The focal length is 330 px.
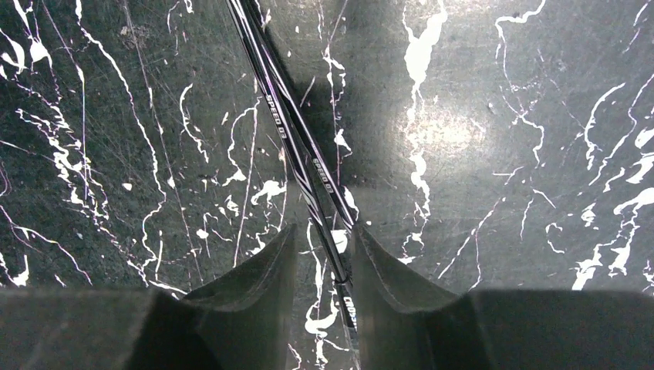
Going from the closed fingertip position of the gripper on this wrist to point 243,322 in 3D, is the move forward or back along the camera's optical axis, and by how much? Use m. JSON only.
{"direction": "back", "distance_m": 0.097}

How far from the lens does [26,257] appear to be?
8.73 inches

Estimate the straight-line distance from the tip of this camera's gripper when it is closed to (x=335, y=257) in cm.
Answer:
5.4

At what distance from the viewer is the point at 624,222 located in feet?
0.57

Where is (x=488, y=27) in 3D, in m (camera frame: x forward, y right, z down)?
(0.134, 0.065, -0.065)

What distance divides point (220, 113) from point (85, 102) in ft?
0.23

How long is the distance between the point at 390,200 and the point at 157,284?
0.547 ft

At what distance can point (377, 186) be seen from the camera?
174mm

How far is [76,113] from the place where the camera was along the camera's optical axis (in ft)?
0.55

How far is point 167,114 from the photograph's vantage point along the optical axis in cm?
16.4

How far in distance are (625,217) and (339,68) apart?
16.6 cm

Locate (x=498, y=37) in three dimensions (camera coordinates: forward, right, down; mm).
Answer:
(135, 70, -62)

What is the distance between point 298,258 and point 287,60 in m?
0.11

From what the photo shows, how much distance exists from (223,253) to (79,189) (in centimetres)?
8.9

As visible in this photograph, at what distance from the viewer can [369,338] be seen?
81 mm

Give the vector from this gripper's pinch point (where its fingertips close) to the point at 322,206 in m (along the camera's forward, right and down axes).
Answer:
(0.034, -0.001, -0.010)

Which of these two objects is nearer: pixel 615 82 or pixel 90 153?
pixel 615 82

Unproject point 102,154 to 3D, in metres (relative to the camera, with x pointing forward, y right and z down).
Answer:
(0.178, -0.121, -0.018)

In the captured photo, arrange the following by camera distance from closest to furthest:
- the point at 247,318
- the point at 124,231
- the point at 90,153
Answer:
the point at 247,318 → the point at 90,153 → the point at 124,231

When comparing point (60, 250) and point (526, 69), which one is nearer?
point (526, 69)

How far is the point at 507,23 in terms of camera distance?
0.435 ft

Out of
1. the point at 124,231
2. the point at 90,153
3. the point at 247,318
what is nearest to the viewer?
the point at 247,318

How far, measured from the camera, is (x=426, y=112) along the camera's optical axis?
153 millimetres

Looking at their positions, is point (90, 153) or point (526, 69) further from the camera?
point (90, 153)

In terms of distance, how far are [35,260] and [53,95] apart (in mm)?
127

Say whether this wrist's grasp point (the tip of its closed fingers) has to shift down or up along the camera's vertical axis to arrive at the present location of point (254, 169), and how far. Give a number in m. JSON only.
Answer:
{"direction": "up", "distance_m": 0.030}

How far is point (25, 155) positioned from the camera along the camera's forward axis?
0.596 feet
